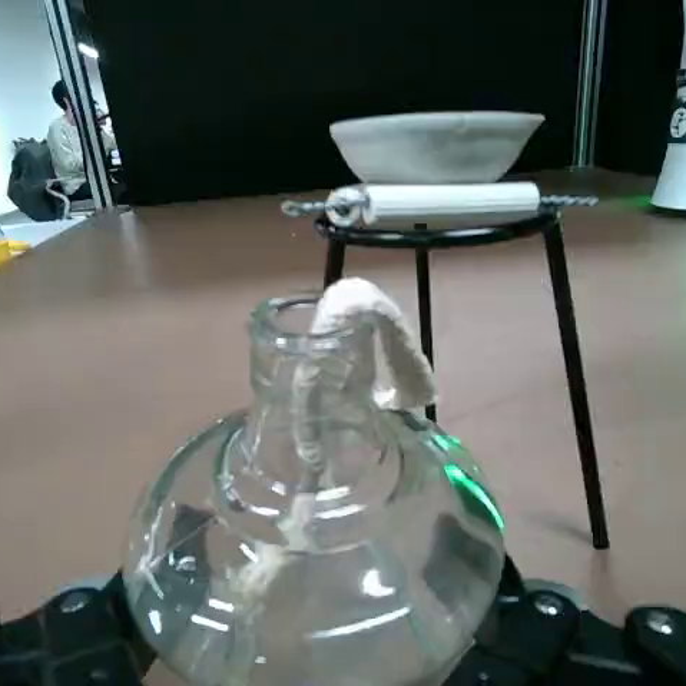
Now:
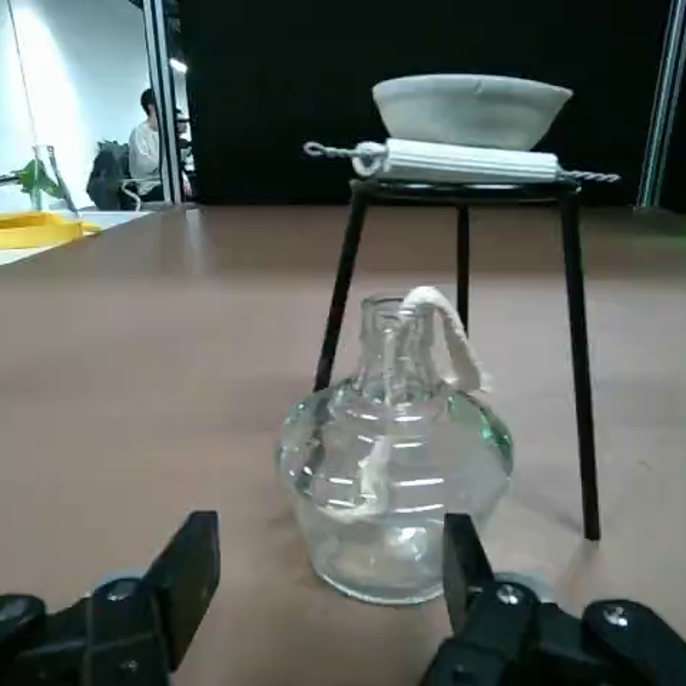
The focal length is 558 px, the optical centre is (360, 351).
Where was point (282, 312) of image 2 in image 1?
[239, 328]
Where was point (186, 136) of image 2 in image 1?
[108, 131]
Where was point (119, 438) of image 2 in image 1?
[88, 502]
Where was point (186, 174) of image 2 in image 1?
[114, 171]
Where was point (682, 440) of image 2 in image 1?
[653, 429]
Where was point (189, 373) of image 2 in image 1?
[151, 412]
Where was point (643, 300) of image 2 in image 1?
[594, 273]
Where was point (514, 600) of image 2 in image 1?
on the gripper
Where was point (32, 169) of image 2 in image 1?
out of view
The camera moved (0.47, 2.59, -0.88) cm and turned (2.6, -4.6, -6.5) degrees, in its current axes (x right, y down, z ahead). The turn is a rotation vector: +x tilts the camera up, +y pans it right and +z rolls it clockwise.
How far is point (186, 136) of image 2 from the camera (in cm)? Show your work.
Same point in image 1: (108, 131)
Lens distortion: small
Corrected for the turn = (108, 131) rotated by (-2.6, 4.6, 6.5) degrees = (187, 143)
Parallax in y = 143 − 136 = 7 px, too small to triangulate
Depth ≈ 130.7 cm
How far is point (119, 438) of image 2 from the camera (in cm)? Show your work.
Same point in image 1: (88, 502)
Lens distortion: small
Corrected for the turn = (88, 502) rotated by (-2.6, 4.6, 6.5) degrees = (122, 495)
Parallax in y = 495 − 438 = 57 px
Pixels from centre = 495 − 351 = 144 px
Depth = (focal length × move down − pixels from centre × move ahead) / parallax = (558 × 2.59 − 144 × (-0.88)) / 57 = (1445.22 − (-126.72)) / 57 = 1571.94 / 57 = 27.6 cm
